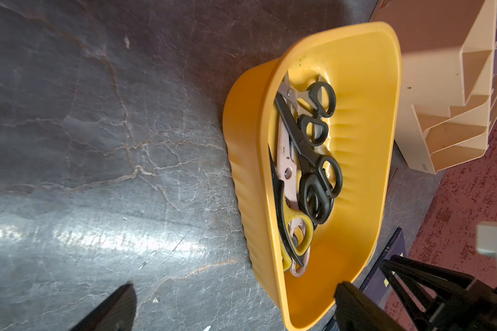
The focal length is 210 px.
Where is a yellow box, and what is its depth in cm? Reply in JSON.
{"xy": [353, 54], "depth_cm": 18.0}
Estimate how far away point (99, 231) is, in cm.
13.9
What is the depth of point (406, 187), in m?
0.471
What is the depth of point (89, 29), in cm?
11.1
